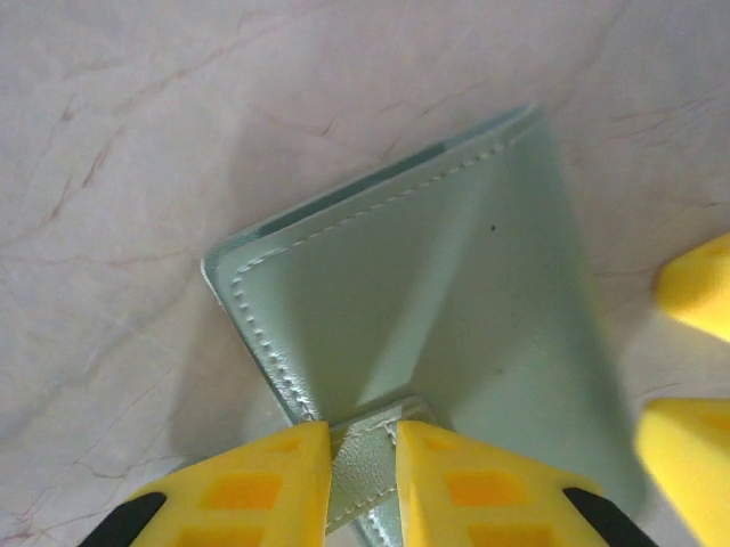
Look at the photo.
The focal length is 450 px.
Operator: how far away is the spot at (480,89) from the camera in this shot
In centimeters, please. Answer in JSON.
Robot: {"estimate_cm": 10.6}
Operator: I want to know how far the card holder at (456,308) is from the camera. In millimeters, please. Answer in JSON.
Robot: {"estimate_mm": 100}
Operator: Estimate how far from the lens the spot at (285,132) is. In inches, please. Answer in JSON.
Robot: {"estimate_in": 3.8}
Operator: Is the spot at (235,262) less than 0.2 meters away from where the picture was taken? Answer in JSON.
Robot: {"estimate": true}
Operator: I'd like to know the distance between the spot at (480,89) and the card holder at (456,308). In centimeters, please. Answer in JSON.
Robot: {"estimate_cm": 5.2}
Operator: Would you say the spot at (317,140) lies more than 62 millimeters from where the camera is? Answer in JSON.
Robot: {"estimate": true}
